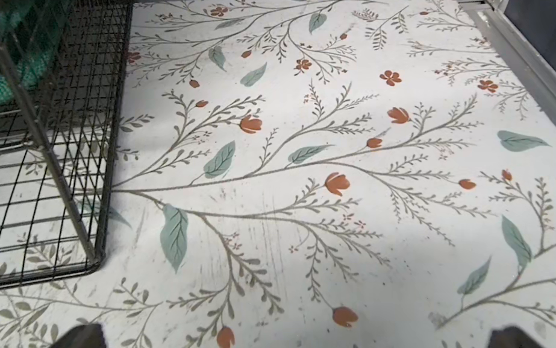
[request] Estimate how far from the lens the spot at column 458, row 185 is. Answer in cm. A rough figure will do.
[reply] ~25 centimetres
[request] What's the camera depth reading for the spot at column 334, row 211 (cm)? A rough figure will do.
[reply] ~24 centimetres
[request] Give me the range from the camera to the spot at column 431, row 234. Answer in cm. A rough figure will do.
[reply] ~24 centimetres
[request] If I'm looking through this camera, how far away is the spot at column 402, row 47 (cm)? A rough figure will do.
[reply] ~34 centimetres
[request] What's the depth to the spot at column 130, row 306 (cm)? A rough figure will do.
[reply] ~22 centimetres
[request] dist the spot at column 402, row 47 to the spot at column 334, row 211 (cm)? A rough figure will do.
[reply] ~17 centimetres
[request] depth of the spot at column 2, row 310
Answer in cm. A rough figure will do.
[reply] ~22 centimetres
